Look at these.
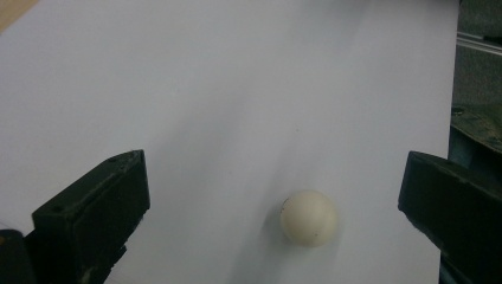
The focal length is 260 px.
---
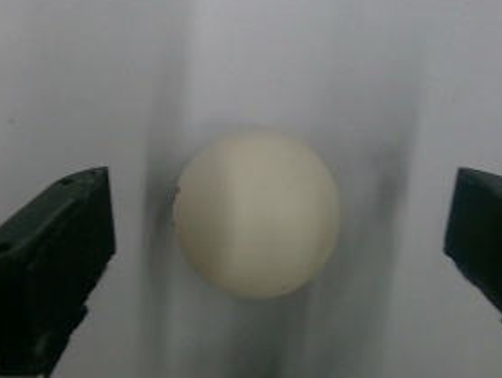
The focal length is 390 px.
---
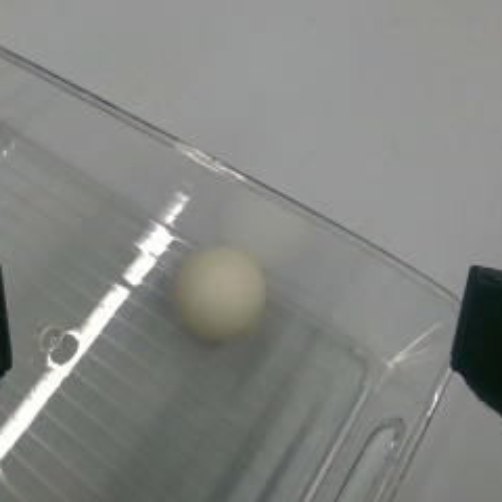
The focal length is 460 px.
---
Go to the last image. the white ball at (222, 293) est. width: 41 mm
